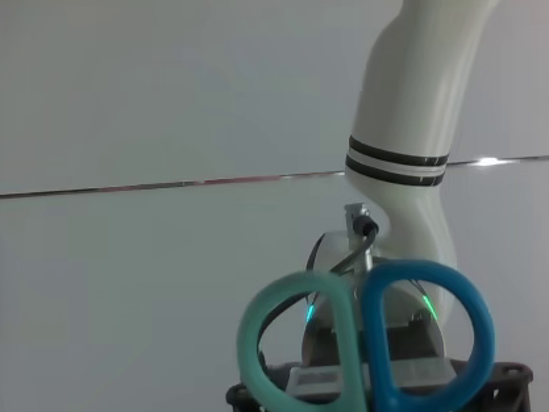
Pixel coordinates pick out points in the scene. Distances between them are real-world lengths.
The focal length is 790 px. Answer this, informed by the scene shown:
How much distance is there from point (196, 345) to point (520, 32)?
444mm

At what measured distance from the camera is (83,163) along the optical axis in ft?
2.48

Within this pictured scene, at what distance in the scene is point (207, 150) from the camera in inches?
30.42

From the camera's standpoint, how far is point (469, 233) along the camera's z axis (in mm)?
828

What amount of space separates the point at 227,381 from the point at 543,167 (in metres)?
0.39

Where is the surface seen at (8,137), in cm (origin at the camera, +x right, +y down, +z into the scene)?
(-24.7, -6.4, 73.9)

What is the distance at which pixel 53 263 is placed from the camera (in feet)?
2.52

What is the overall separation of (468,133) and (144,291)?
35.9 cm

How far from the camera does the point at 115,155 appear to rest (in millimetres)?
759

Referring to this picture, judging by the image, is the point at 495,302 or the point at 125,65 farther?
the point at 495,302

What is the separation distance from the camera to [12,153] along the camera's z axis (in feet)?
2.44

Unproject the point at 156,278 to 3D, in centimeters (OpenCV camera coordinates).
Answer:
(-11.8, 7.2, 78.6)

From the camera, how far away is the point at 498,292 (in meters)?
0.84

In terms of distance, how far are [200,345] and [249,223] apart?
0.14 metres

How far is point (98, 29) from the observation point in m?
0.73

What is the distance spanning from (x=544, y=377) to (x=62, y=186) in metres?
0.55

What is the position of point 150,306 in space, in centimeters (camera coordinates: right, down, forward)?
(-12.4, 10.0, 78.9)

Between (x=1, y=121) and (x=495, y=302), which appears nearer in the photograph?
(x=1, y=121)

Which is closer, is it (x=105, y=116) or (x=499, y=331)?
(x=105, y=116)

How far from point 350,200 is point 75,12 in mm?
317

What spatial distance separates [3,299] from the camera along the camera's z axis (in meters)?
0.77
